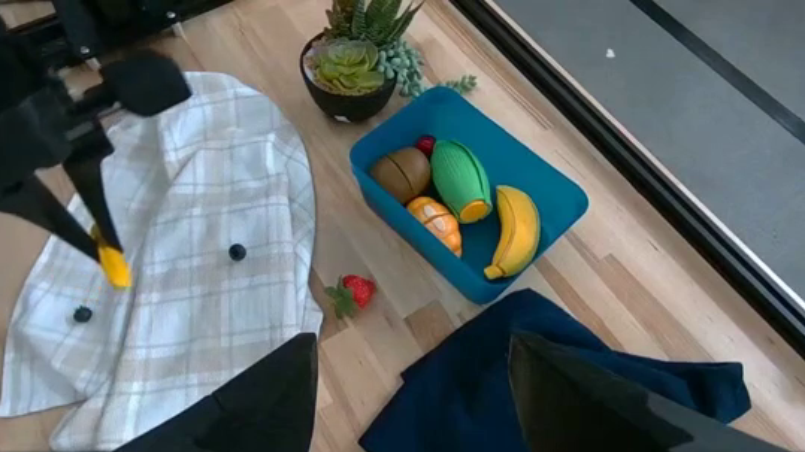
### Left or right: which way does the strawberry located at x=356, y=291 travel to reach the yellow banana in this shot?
right

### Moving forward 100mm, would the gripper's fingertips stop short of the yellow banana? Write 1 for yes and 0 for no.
1

